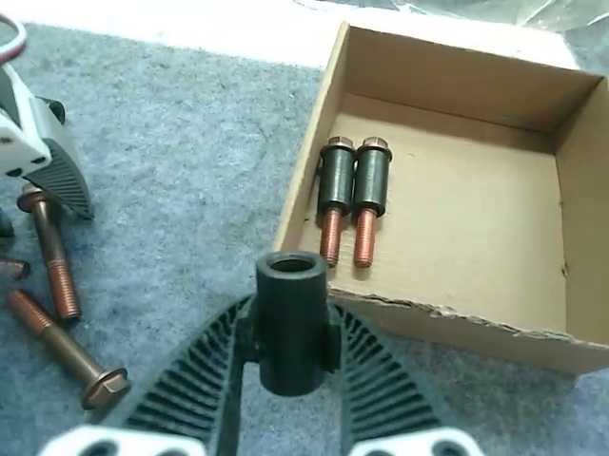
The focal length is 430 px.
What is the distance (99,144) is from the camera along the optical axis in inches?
9.74

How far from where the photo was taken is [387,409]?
0.084 metres

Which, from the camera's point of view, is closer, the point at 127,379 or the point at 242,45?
the point at 127,379

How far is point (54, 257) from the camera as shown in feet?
0.671

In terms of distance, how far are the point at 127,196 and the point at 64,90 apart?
0.092 metres

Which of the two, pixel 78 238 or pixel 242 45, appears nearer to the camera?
pixel 78 238

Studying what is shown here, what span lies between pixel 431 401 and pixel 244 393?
0.124 meters

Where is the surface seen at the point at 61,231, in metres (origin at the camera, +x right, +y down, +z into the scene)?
(-0.130, 0.001, 0.220)

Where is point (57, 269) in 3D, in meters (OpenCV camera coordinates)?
(-0.121, 0.019, 0.202)

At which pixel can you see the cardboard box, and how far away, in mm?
(457, 328), 176 mm

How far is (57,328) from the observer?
7.52 inches

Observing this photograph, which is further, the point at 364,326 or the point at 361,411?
the point at 364,326

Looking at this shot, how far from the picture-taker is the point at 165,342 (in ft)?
0.649

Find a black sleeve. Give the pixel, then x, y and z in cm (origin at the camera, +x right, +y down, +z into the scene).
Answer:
[292, 286], at (-0.5, 1.4, 10.2)

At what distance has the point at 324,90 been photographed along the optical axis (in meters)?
0.208

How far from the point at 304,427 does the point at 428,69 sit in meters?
0.203

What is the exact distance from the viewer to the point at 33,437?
176 millimetres

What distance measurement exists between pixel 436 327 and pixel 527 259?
8.4 centimetres

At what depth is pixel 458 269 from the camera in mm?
224
